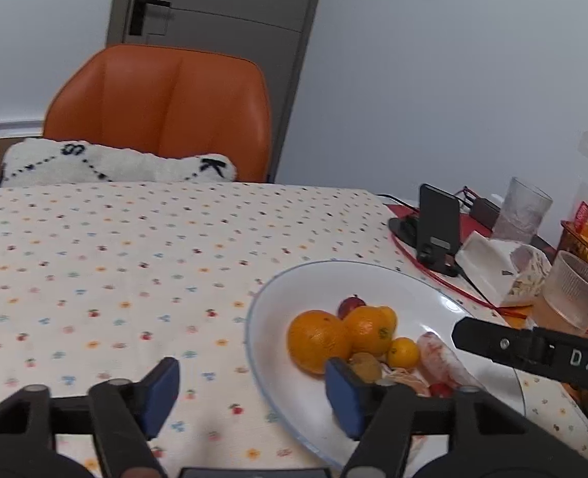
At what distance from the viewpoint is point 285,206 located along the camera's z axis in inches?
19.47

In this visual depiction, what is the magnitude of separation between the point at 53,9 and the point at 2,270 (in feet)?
4.792

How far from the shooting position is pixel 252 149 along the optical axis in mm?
689

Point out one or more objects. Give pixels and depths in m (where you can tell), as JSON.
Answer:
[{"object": "big orange", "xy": [317, 339], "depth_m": 0.231}, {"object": "pale pink fruit", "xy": [443, 363], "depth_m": 0.240}, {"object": "small dark red fruit", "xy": [350, 305]}, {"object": "dotted cloth", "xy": [52, 265], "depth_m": 0.276}, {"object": "fruits", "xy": [360, 342], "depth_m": 0.249}, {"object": "small yellow-orange fruit", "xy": [404, 352], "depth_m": 0.259}]

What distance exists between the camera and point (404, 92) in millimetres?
1182

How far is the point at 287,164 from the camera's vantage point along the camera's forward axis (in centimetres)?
185.6

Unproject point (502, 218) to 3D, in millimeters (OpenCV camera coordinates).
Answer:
(329, -38, 538)

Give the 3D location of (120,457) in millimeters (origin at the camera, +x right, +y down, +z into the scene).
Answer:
(-33, 42, 59)

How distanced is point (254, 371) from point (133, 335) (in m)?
0.100

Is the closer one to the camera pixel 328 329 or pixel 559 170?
pixel 328 329

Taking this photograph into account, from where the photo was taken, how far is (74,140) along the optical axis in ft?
2.209

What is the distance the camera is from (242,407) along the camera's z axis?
0.214 metres

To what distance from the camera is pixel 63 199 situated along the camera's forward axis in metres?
0.376

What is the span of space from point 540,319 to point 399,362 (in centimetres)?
24.1

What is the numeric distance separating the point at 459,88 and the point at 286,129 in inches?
40.47

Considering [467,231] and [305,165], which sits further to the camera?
[305,165]

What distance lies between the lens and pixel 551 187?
2.514 feet

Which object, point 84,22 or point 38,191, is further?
point 84,22
